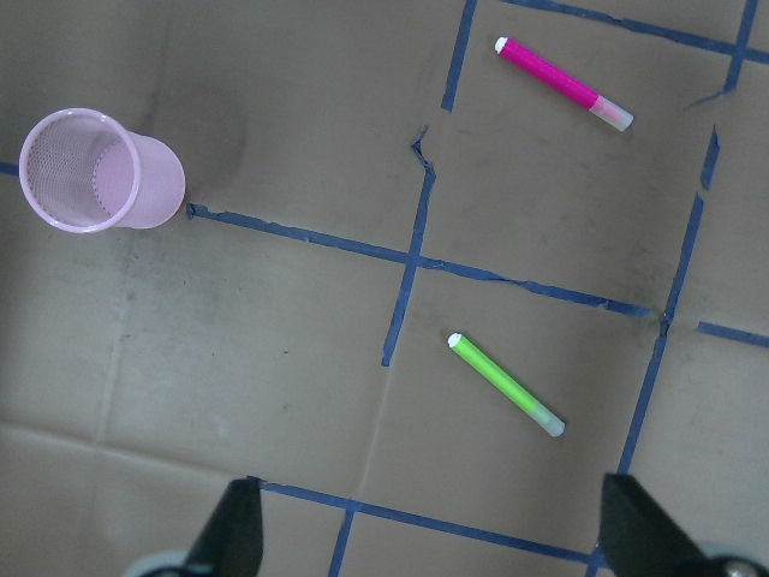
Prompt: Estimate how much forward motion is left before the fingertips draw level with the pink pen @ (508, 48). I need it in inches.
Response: Estimated 13.1 in.

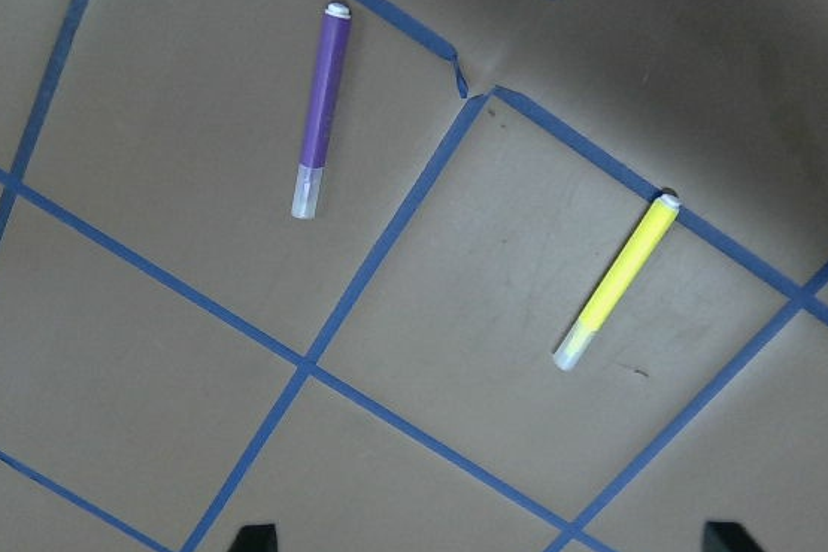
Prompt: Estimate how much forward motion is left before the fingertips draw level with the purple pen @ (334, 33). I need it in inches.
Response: Estimated 10.4 in.

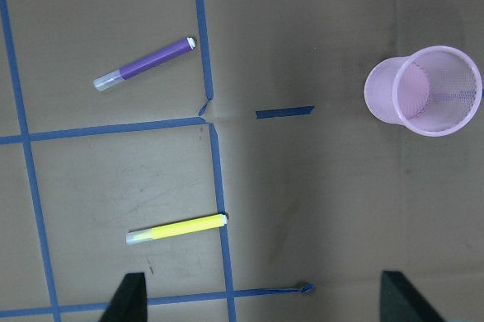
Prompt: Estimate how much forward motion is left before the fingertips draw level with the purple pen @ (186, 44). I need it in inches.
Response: Estimated 12.5 in.

